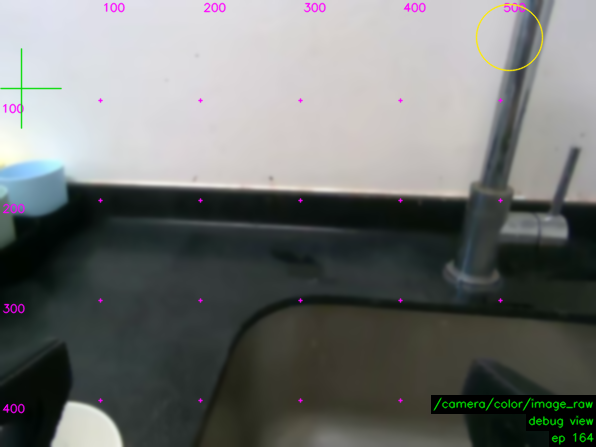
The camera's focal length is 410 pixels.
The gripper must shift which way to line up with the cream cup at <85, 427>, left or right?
Going by the photo, left.
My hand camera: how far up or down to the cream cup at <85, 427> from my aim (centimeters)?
Roughly 8.5 cm down.
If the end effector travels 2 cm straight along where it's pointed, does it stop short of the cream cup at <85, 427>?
yes
